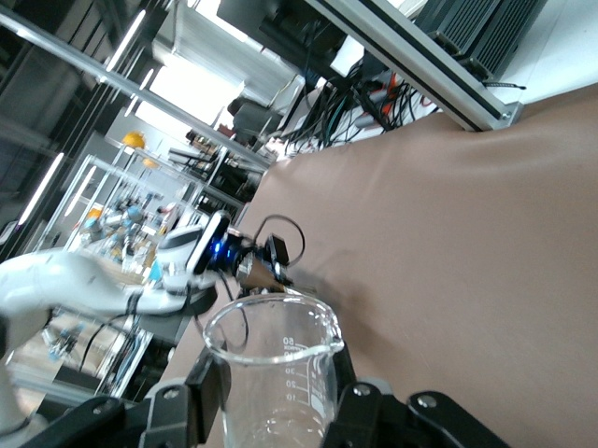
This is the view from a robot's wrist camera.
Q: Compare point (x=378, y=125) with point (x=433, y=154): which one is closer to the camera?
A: Point (x=433, y=154), it seems.
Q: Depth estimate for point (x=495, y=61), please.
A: Approximately 0.529 metres.
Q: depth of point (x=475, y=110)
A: That's 0.456 metres.
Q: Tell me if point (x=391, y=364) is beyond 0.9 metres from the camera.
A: No.
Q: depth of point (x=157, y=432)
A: It's roughly 0.090 metres from the lens.
